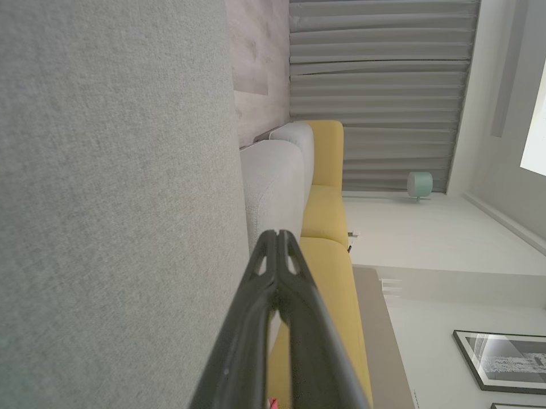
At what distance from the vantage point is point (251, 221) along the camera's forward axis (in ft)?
2.112

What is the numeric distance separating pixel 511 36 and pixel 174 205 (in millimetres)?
4072

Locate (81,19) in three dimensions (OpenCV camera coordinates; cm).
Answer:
(-8.1, -7.9, 11.7)

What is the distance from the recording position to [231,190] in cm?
32.0

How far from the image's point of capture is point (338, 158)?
2887 millimetres

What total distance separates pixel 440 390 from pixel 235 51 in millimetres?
2019

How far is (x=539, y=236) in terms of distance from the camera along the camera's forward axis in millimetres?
2265

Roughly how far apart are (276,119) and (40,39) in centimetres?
261.9

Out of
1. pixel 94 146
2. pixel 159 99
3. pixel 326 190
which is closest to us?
pixel 94 146

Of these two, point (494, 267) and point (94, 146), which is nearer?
point (94, 146)

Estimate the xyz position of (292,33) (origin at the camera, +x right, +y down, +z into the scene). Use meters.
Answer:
(0.219, -1.969, 3.245)

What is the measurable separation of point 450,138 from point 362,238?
78.84 inches

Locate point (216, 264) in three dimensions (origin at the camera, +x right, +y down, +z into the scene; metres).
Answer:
(-0.054, 0.058, 0.264)

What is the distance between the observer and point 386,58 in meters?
3.178

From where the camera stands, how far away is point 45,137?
10.3 cm

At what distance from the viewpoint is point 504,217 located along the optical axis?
2.640 m

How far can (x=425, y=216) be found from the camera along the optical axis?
286.6cm

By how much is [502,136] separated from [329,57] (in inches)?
81.48

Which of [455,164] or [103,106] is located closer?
[103,106]

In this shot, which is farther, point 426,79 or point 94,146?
point 426,79

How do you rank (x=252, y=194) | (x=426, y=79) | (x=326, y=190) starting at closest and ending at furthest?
(x=252, y=194), (x=326, y=190), (x=426, y=79)

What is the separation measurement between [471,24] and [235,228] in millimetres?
3930

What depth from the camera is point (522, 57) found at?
2638 mm
